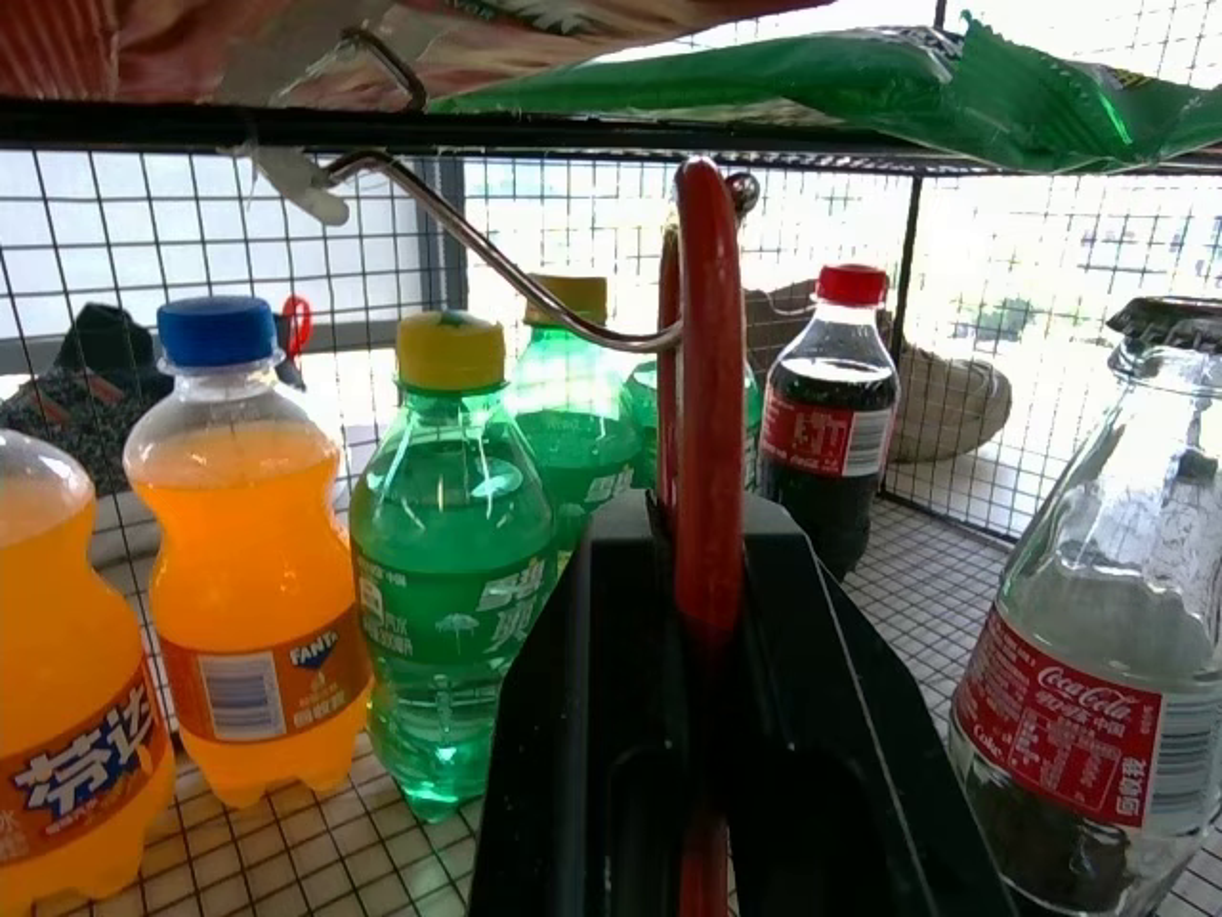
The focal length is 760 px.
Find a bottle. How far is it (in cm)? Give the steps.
Position in the image: (231, 459)
Edge pixels: (154, 564), (340, 529)
Span in pixels = √((340 - 154)² + (564 - 529)²) = 189 px
Physical span ≈ 5.4 cm
Distance = focal length × physical span / span in pixels = 760 × 5.4 / 189 = 21.7 cm
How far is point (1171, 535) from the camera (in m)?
0.17
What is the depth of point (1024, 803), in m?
0.19
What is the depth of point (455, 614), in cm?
21.2
